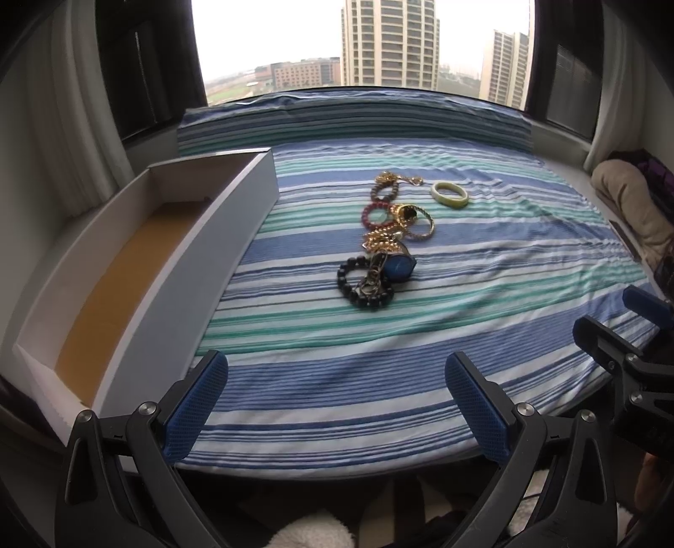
Input: From where this photo was taken, how far away is the striped sheet at pixel (421, 346)?
Output: 10.3 inches
Input: What's the z-distance of the matt striped cloth at pixel (379, 380) from the camera?
Output: 9.5 inches
Input: What distance separates the spot at (120, 324) from the camera?
Output: 11.1 inches
Input: Can you tell me which is farther away, the spot at (175, 184) or the long white box at pixel (219, 261)?
Output: the spot at (175, 184)
Input: The spot at (524, 194) vs the spot at (319, 88): is the first one nearer the camera? (Y/N)
Output: Y
Input: What's the depth of the spot at (534, 211) in this frame?
Output: 16.3 inches
